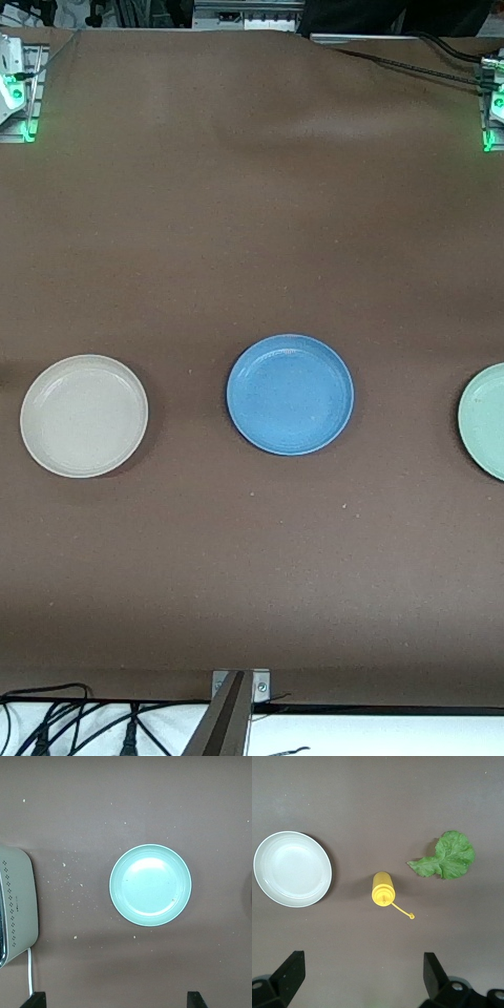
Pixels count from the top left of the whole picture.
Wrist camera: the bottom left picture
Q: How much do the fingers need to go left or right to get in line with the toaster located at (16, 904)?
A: 22.4 cm left
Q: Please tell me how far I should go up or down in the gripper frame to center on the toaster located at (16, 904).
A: 3.9 cm up
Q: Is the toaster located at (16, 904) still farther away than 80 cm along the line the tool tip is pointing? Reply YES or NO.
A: NO
